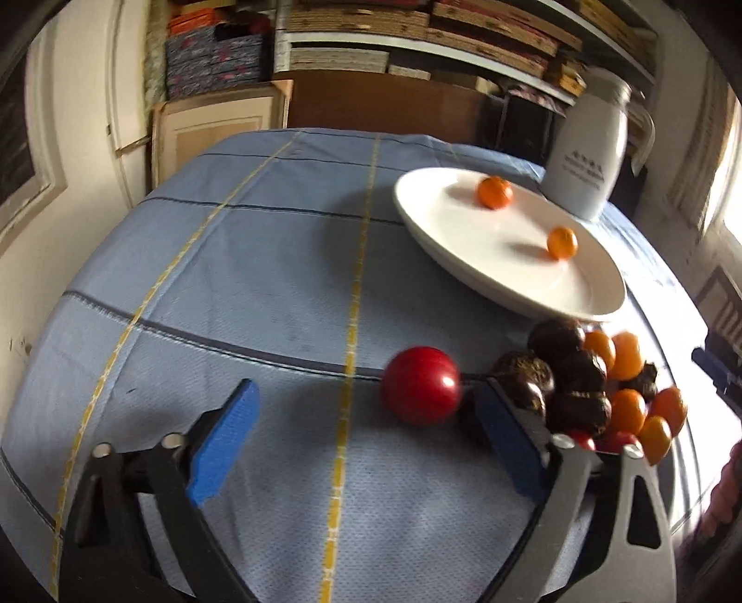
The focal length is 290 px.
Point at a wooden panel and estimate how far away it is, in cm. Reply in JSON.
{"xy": [217, 125], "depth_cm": 88.1}
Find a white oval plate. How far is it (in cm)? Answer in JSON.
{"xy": [464, 241], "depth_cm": 25.5}
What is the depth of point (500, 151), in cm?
97.4
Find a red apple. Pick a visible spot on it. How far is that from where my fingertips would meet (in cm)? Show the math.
Where the fingertips would meet: at (366, 380), depth ≈ 13.1 cm
Red apple: at (421, 386), depth ≈ 12.0 cm
Ahead = object depth − fingertip depth = 12.0 − 13.1 = -1.1 cm
Right of the fingertips ≈ 2.4 cm
Down from the fingertips ≈ 0.1 cm
Straight-line distance = √(ahead² + right² + down²) = √((-1.1)² + 2.4² + 0.1²) = 2.6 cm
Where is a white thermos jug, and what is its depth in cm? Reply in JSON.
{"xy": [586, 153], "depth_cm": 32.5}
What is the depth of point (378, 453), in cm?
12.6
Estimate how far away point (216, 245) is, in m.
0.223
